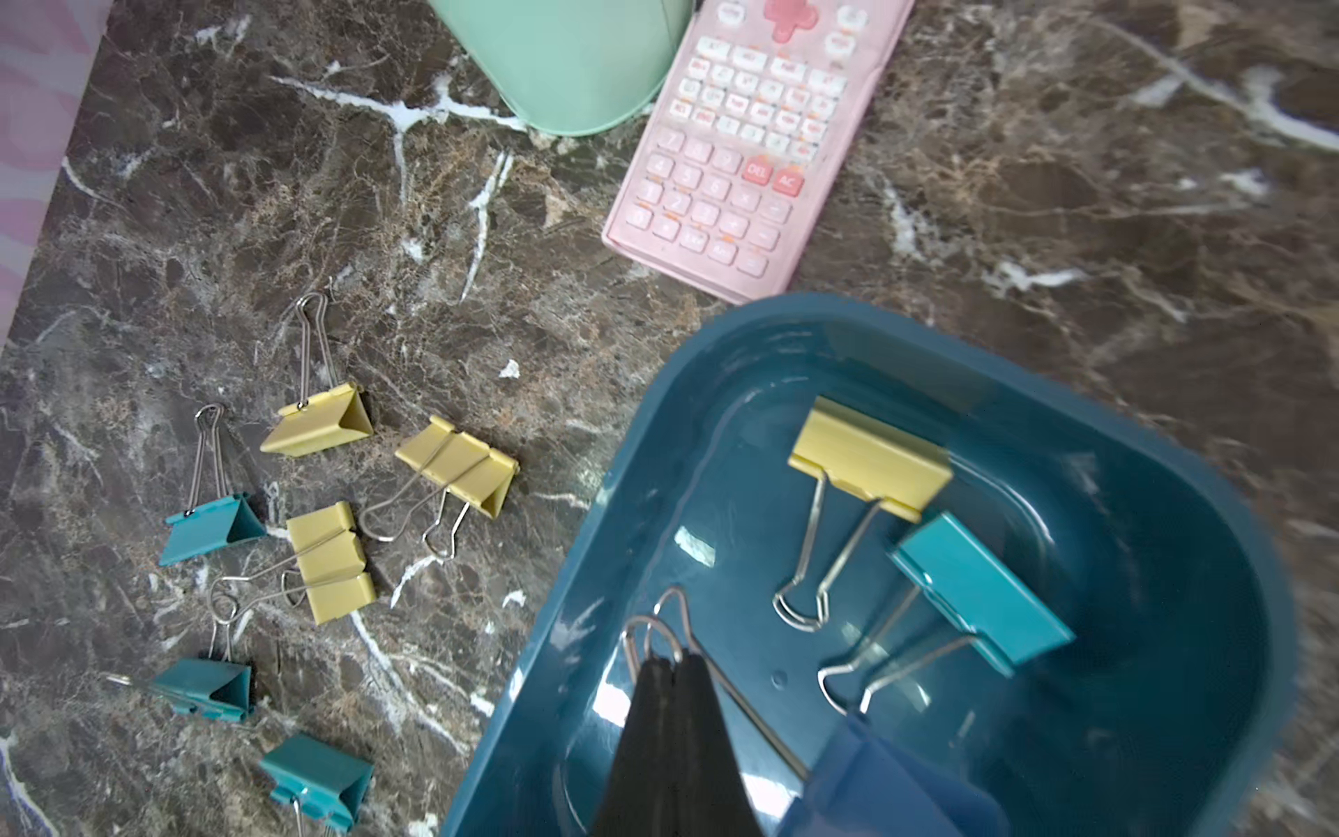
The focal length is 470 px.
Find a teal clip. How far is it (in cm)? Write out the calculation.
Pixel: (323, 780)
Endpoints: (262, 758), (361, 802)
Size in pixels = √((361 - 262)² + (802 - 758)²) = 108 px
Physical size ≈ 5.4 cm
Distance = focal length · physical size / size in pixels = 470 · 5.4 / 108 = 23.5 cm
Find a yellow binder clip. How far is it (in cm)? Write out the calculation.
Pixel: (853, 451)
Endpoints: (795, 628), (889, 425)
Size in pixels = √((889 - 795)² + (628 - 425)²) = 224 px
Physical size ≈ 8.3 cm
Distance = focal length · physical size / size in pixels = 470 · 8.3 / 224 = 17.4 cm
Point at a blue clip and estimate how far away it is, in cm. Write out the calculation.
Pixel: (206, 687)
Endpoints: (153, 680), (249, 695)
Size in pixels = √((249 - 153)² + (695 - 680)²) = 97 px
Physical size ≈ 5.1 cm
Distance = focal length · physical size / size in pixels = 470 · 5.1 / 97 = 24.7 cm
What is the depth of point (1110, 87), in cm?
17.3
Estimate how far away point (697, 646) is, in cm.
19.5
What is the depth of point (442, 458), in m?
0.22
